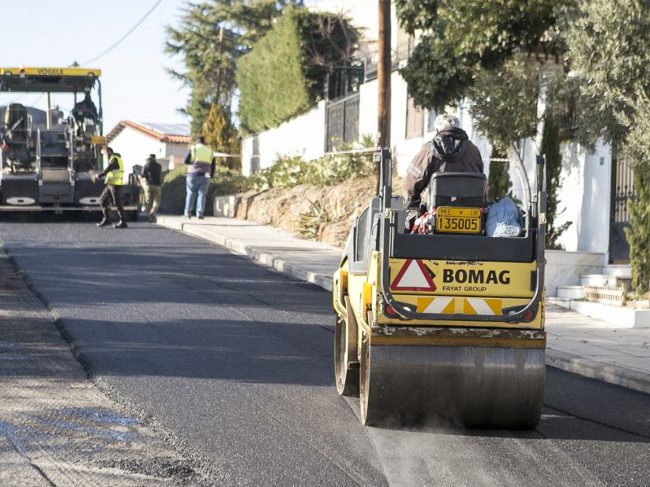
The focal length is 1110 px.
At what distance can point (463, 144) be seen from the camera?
805cm

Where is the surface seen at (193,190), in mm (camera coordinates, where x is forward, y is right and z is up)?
(28278, -3327, 1342)

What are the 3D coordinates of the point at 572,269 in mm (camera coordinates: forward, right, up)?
(16523, 3706, -389)

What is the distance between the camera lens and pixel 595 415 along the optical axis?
8.44 m

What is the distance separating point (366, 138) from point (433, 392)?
62.6 feet

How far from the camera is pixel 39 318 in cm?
1247

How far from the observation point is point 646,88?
9517 mm

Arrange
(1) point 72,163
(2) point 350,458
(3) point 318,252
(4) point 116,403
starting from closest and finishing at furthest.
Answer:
1. (2) point 350,458
2. (4) point 116,403
3. (3) point 318,252
4. (1) point 72,163

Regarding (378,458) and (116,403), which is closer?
(378,458)

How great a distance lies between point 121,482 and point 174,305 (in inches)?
305

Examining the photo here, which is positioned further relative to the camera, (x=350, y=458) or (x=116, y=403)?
(x=116, y=403)

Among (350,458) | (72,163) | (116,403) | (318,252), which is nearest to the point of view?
(350,458)

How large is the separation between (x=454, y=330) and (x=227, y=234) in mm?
16771

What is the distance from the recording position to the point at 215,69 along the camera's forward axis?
53832 mm

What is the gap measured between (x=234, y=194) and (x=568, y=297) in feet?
55.1

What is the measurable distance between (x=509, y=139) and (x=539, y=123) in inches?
36.2

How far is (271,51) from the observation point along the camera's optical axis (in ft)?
123

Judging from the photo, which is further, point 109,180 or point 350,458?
point 109,180

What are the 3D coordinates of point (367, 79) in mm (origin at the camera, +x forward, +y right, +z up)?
(31664, 1215, 4676)

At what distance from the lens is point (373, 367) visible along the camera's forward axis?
740cm

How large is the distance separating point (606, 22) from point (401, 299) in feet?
12.5

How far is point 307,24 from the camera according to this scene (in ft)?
116

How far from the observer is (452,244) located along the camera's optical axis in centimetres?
744
